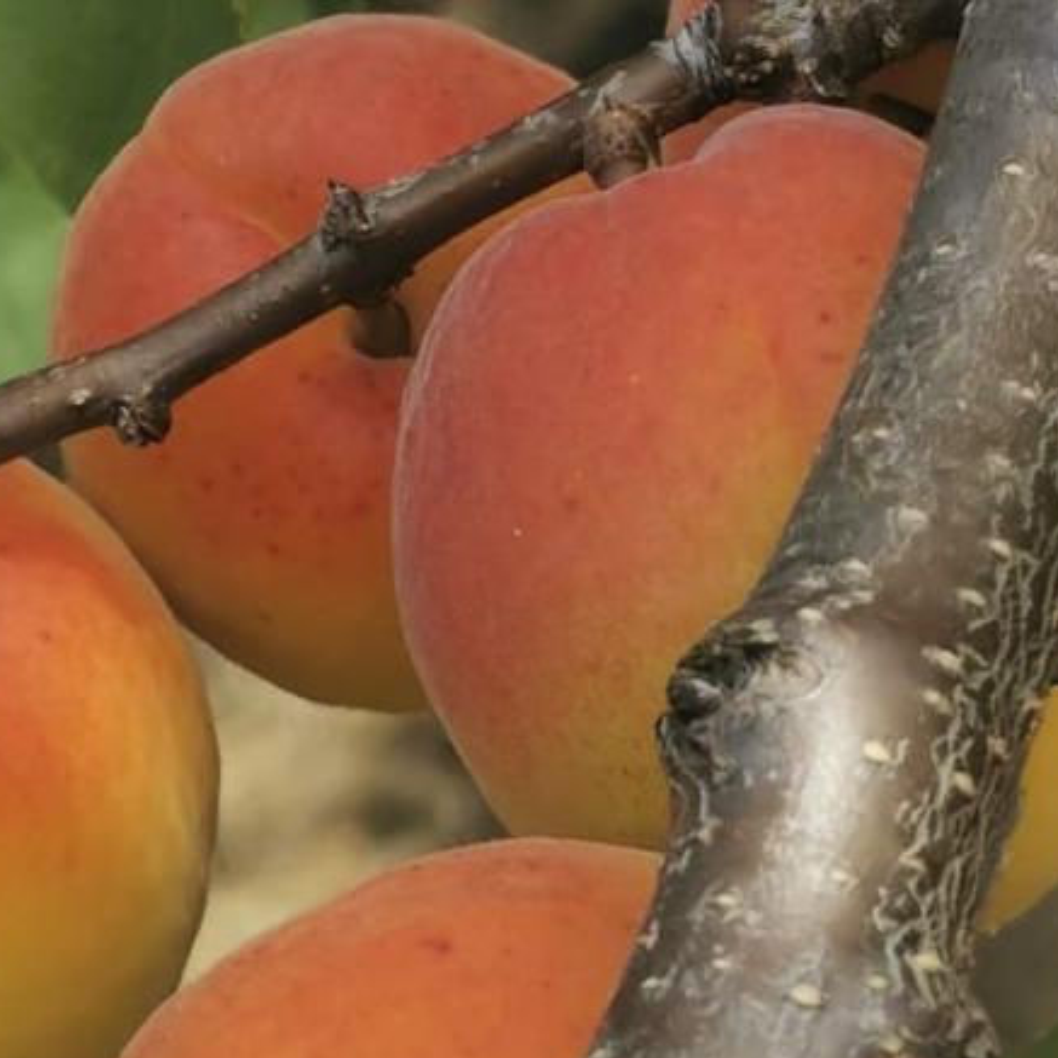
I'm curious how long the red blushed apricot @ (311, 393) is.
~50 mm
